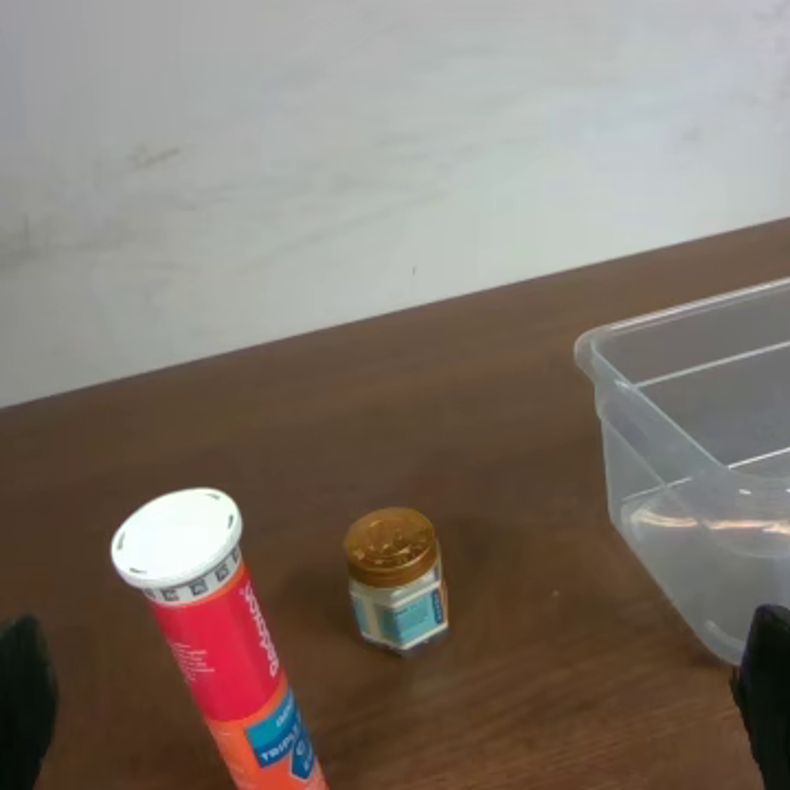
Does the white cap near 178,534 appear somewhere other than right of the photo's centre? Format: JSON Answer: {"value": "yes"}
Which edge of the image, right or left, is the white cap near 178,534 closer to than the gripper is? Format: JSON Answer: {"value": "left"}
